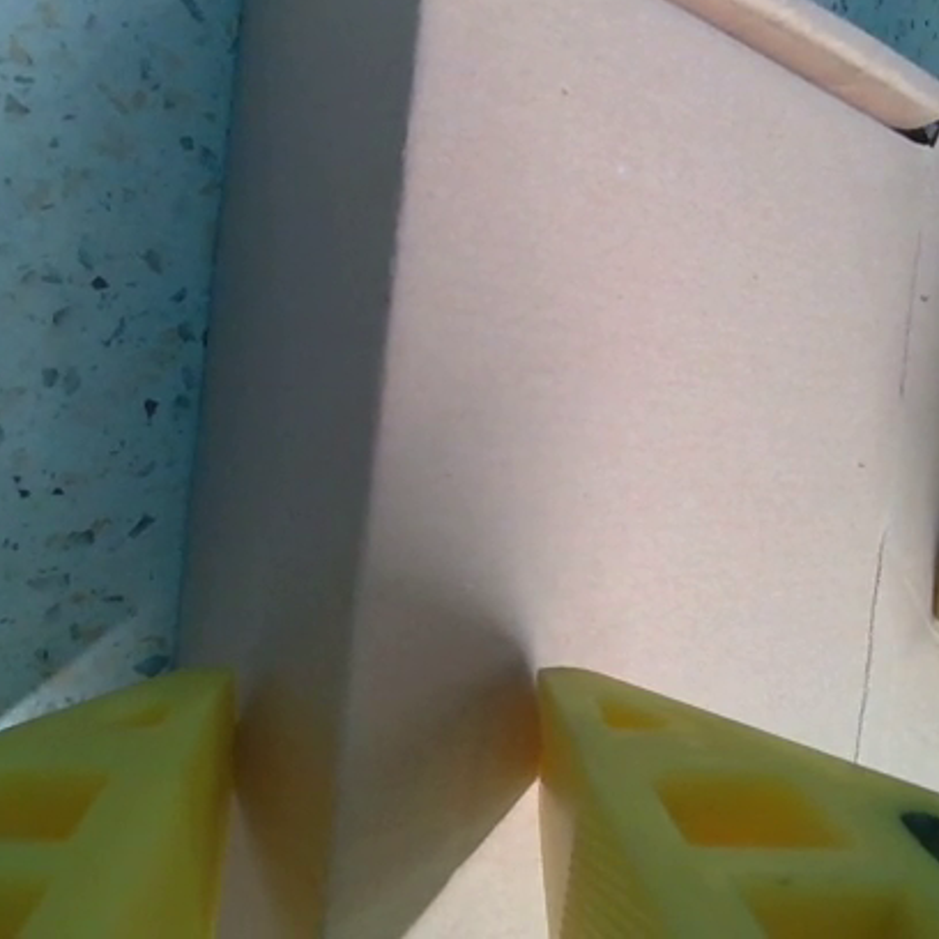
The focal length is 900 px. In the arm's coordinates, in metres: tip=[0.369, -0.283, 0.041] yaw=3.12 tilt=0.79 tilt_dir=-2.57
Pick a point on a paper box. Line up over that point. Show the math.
Paper box: pixel (599, 364)
Spot straight below the gripper: (380, 714)
Error right in the image ≈ 0.021 m
Error up in the image ≈ 0.036 m
Image right, in the arm's axes = (cos(yaw), sin(yaw)) = (cos(3.12), sin(3.12)) = (-1.000, 0.022)
Image up, in the arm's axes = (-sin(yaw), cos(yaw)) = (-0.022, -1.000)
Move = error right × image right + error up × image up = 0.021 × (-1.000, 0.022) + 0.036 × (-0.022, -1.000) = (-0.022, -0.036) m
Goal = tip + move = (0.369, -0.283) + (-0.022, -0.036) = (0.347, -0.319) m
Distance to move = √((-0.022)² + (-0.036)²) = 0.042 m
Already lined up (within 0.02 m)? 0.042 ≥ 0.02, so no
